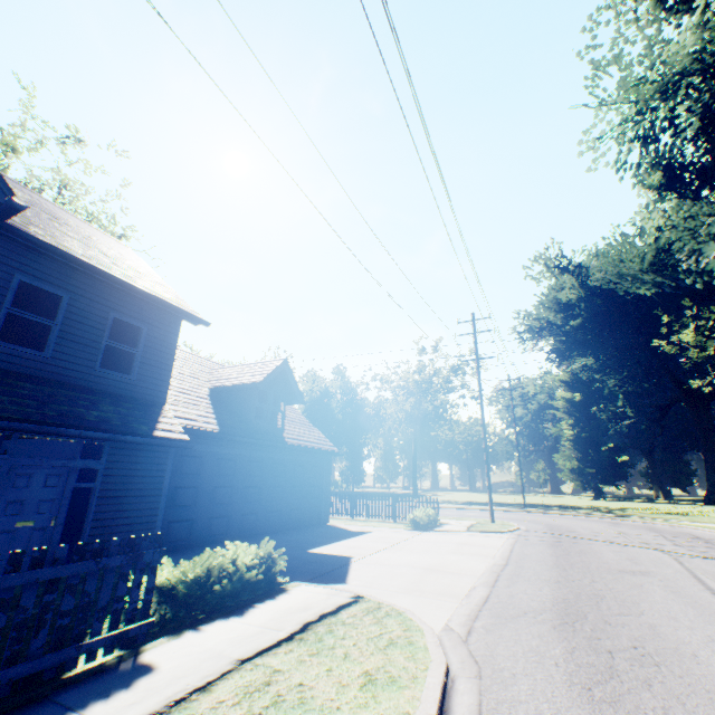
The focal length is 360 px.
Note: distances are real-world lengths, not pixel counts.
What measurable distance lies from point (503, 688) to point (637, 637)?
2.75 m

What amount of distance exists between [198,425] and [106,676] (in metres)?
8.14

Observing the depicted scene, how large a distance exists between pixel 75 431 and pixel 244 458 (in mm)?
6603

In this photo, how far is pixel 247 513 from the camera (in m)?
12.9

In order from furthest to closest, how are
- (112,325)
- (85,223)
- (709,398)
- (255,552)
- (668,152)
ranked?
1. (709,398)
2. (668,152)
3. (85,223)
4. (112,325)
5. (255,552)

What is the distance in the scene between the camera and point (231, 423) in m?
13.1

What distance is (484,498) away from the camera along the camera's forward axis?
4916 centimetres

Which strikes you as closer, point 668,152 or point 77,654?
point 77,654

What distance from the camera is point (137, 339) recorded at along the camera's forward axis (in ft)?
33.9

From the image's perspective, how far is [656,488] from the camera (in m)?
64.3

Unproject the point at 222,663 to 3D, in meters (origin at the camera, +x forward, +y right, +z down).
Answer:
(3.91, -1.47, 3.34)

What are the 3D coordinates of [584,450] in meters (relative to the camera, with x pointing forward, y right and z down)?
(57.56, 36.61, 15.02)

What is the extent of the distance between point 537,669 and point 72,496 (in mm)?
9711

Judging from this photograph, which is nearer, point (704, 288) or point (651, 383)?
point (704, 288)

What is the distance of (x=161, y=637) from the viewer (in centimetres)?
474

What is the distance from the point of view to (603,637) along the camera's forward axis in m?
4.95

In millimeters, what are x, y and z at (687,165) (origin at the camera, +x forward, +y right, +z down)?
(20109, 18570, -10777)

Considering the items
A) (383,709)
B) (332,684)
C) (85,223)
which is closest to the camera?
(383,709)

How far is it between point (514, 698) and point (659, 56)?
29.0 m

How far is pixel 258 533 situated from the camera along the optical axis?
43.7 feet

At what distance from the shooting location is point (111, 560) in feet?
13.8

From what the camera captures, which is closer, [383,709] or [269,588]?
[383,709]

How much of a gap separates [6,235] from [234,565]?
822 cm
